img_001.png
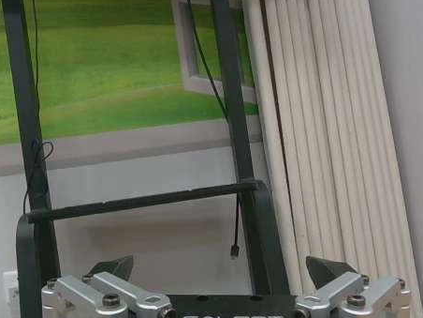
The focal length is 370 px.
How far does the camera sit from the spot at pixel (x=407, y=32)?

39.2 inches.

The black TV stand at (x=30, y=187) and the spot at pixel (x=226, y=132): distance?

21.8 inches.

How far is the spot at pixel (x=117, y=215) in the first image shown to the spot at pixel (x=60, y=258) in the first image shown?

7.7 inches.

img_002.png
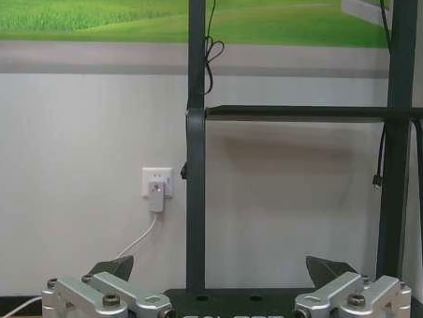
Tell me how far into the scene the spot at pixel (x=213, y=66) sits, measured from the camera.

40.9 inches.

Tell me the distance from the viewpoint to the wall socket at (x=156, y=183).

40.0 inches.

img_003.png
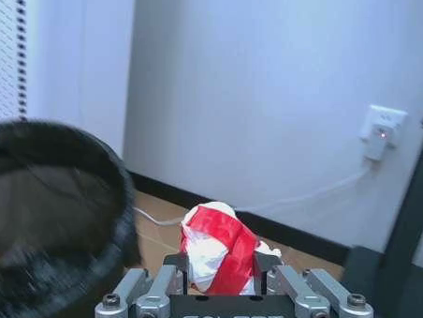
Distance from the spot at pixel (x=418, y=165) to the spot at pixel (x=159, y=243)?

25.1 inches.

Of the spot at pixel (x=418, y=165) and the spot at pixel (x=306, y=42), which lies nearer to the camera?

The spot at pixel (x=418, y=165).

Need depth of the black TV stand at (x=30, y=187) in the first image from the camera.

33.9 inches.

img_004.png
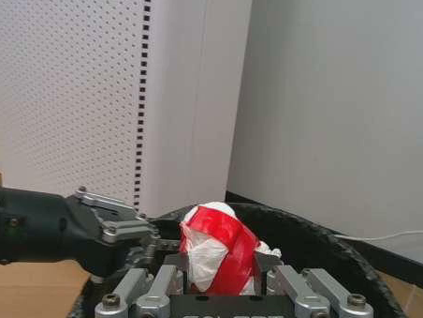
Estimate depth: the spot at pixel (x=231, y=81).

31.5 inches.

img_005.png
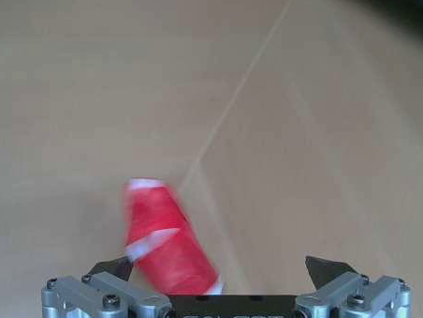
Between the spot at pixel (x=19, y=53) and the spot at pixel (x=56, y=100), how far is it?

1.9 inches.

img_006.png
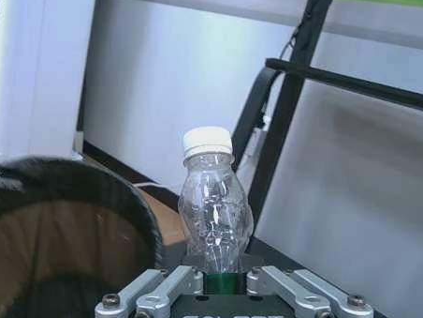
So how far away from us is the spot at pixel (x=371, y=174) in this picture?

36.6 inches.

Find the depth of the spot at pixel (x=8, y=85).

41.4 inches.

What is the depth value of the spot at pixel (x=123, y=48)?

58.7 inches.

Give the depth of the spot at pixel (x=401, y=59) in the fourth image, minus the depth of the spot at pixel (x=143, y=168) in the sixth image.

-23.4 inches.

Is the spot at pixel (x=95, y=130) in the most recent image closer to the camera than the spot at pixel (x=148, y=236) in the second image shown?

No.

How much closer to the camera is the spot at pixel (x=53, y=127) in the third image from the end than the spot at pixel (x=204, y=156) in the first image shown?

11.6 inches.

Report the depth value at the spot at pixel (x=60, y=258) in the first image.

38.9 inches.

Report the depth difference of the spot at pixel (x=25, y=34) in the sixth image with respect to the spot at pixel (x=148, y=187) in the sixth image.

-15.4 inches.

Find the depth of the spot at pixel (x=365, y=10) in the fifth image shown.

14.5 inches.

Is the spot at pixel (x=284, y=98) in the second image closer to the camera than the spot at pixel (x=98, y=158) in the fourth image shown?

No.

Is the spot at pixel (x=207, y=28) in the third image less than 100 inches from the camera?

Yes.

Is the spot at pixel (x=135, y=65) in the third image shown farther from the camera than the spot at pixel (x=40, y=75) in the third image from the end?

Yes.

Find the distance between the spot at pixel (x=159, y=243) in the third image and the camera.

38.5 inches.

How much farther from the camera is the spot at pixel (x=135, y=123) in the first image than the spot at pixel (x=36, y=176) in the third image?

24.8 inches.

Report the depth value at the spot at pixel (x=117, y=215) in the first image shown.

40.3 inches.

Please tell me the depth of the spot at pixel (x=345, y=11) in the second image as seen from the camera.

41.8 inches.

